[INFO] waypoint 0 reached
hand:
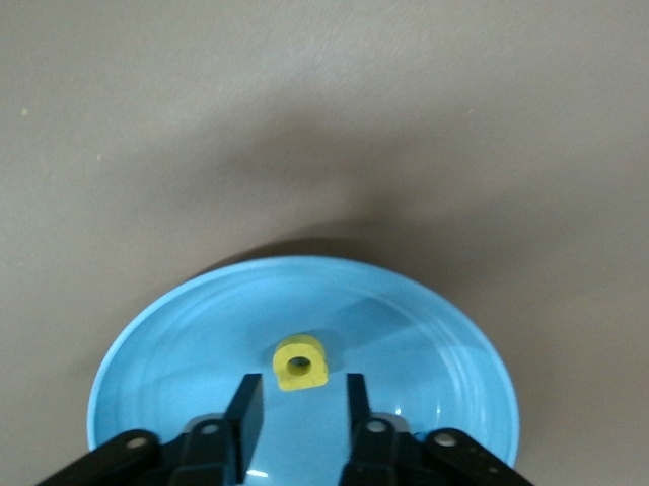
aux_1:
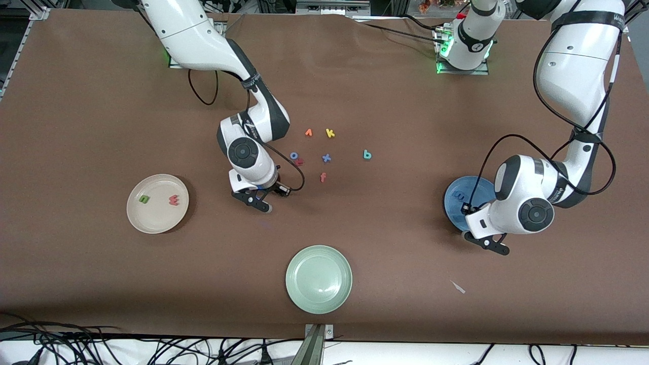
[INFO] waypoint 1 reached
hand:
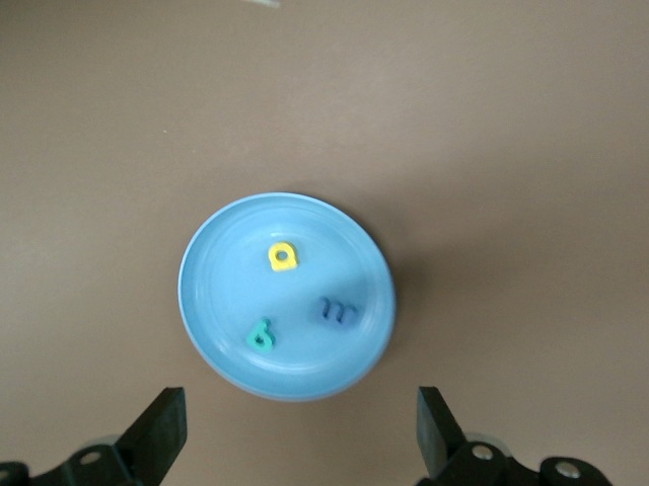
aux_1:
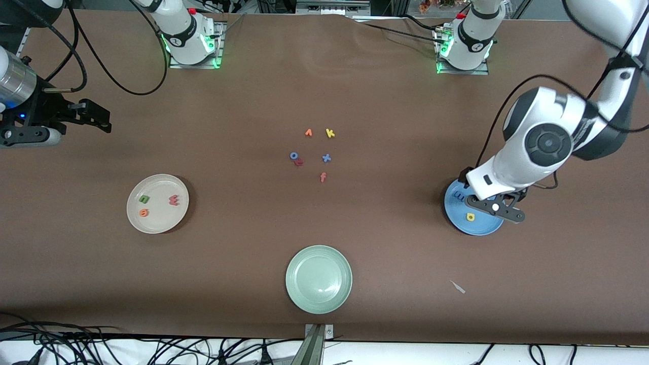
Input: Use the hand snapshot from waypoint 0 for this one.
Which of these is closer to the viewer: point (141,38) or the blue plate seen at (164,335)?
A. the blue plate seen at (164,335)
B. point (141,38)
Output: B. point (141,38)
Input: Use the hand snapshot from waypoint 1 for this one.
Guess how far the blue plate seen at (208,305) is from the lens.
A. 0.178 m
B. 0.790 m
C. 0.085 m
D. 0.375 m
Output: D. 0.375 m
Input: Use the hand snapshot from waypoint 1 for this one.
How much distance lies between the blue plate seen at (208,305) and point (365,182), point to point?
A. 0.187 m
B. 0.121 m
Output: A. 0.187 m
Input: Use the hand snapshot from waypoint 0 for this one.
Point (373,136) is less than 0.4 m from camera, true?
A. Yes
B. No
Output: A. Yes
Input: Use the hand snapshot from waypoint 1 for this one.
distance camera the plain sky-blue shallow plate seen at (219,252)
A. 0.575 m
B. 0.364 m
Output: B. 0.364 m
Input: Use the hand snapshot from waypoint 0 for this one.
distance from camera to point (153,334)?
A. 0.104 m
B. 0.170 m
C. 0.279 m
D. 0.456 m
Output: B. 0.170 m
